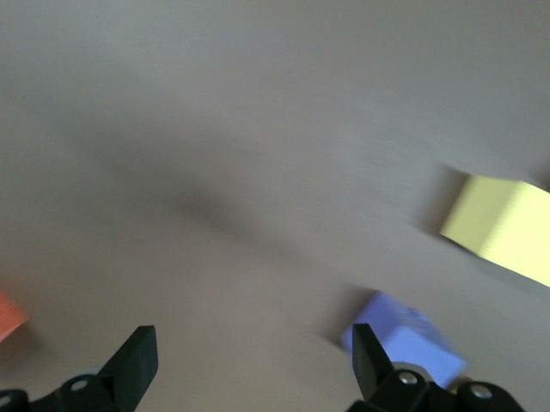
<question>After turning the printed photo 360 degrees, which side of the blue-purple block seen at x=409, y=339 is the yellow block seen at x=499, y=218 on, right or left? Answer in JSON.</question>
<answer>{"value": "right"}</answer>
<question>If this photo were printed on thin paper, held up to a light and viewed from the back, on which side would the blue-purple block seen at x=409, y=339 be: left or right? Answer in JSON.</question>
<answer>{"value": "left"}</answer>
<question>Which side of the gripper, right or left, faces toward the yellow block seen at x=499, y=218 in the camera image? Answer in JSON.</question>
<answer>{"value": "right"}</answer>
